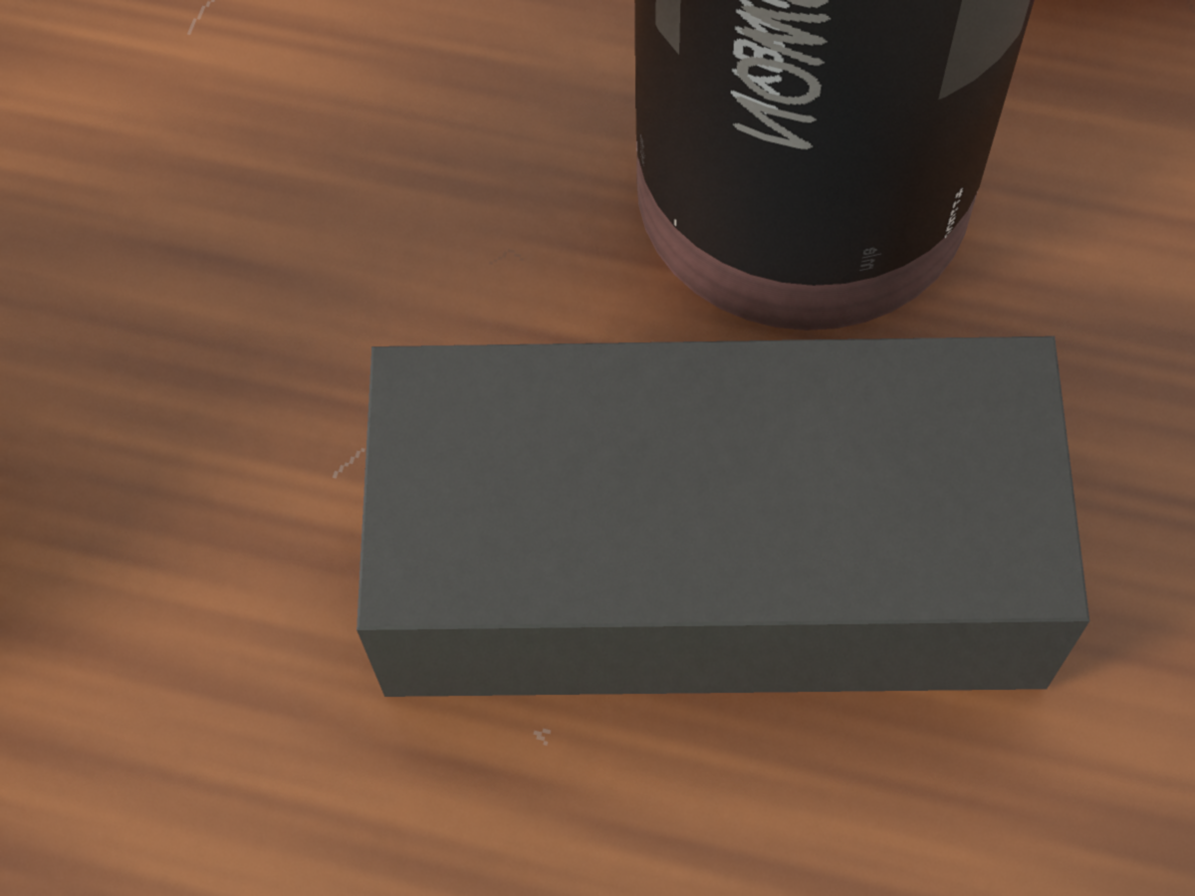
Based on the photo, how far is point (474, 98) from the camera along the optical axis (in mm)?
331

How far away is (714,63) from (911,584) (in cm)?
7.6

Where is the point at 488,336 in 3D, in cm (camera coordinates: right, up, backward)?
(-1.8, 1.9, -31.1)

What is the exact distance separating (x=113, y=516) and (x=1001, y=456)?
0.457 ft

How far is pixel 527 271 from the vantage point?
316 millimetres

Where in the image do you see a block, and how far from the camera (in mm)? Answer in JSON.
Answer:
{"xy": [718, 518], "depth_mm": 262}

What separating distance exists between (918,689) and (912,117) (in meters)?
0.086

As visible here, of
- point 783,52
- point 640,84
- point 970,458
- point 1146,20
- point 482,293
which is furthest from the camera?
point 1146,20

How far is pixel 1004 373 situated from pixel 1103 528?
3.9 cm

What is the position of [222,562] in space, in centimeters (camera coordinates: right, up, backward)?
(-5.9, -1.8, -29.5)

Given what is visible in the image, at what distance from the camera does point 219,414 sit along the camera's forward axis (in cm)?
30.6

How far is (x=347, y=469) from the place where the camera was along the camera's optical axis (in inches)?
11.86

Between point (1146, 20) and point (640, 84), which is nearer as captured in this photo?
point (640, 84)

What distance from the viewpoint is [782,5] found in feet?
0.775

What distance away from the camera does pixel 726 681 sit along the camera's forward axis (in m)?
0.278

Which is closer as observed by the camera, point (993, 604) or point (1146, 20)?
point (993, 604)

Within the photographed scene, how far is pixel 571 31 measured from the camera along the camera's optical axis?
0.337 metres

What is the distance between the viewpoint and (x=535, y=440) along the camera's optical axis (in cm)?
26.8
